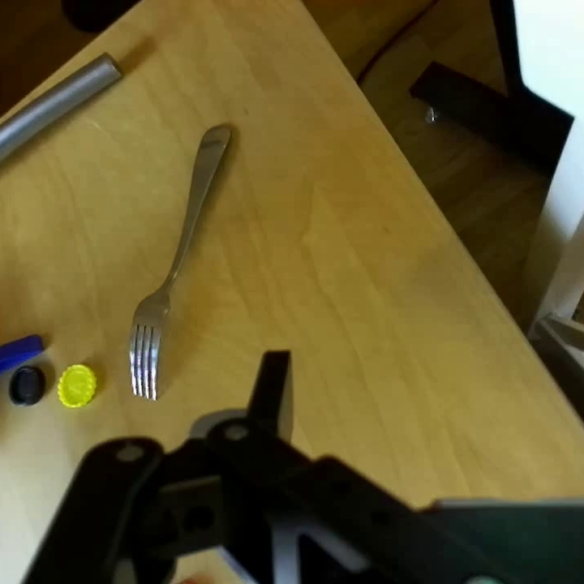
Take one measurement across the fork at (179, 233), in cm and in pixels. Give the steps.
Physical size ≈ 20.9 cm
Edge pixels: (135, 395), (209, 129)
Apparent size = √((209 - 135)² + (395 - 129)²) = 276 px
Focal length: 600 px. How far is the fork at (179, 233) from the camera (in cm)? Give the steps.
Depth = focal length · physical size / apparent size = 600 · 20.9 / 276 = 45.4 cm
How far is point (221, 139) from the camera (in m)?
0.453
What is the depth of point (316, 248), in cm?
40.9
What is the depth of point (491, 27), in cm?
134.3
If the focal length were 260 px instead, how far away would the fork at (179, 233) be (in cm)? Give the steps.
Depth = focal length · physical size / apparent size = 260 · 20.9 / 276 = 19.7 cm
